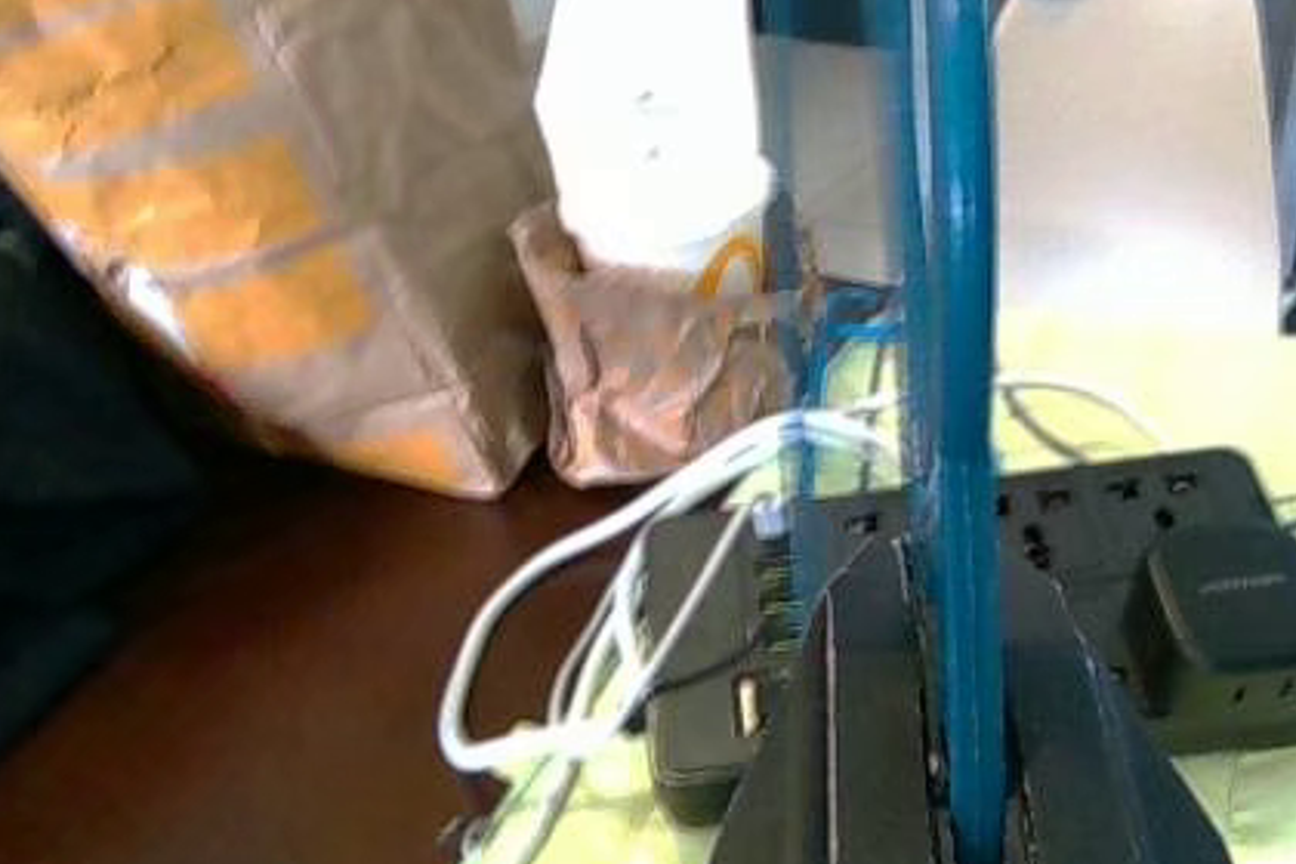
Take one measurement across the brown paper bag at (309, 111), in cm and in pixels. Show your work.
Actual size ≈ 18.4 cm
Endpoints: (46, 223), (512, 25)
Size in pixels = √((512 − 46)² + (223 − 25)²) = 506 px
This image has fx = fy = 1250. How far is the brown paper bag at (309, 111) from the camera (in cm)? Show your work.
Distance = focal length × actual size / size in pixels = 1250 × 18.4 / 506 = 45.5 cm
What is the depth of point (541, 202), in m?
0.524
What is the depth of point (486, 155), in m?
0.496
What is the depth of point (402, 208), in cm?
46.2
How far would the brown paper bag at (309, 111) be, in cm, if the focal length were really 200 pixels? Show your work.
Distance = focal length × actual size / size in pixels = 200 × 18.4 / 506 = 7.3 cm
